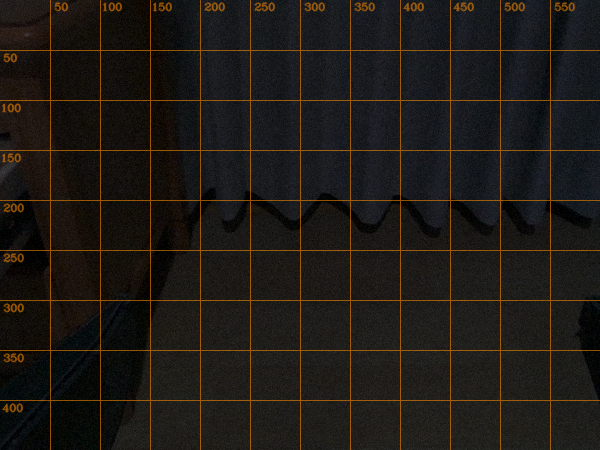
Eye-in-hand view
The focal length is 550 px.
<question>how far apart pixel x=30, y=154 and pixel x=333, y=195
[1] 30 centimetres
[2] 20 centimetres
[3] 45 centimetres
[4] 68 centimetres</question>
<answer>4</answer>
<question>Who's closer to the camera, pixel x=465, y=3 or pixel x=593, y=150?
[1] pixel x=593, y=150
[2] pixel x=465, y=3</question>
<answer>2</answer>
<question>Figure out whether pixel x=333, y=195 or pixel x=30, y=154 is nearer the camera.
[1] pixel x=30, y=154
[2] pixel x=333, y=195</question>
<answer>1</answer>
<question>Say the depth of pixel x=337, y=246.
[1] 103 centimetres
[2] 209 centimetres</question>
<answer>1</answer>
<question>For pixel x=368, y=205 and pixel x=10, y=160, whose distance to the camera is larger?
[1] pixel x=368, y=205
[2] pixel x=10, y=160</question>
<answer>1</answer>
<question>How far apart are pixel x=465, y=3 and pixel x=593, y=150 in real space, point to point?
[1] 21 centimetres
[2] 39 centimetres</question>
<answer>2</answer>
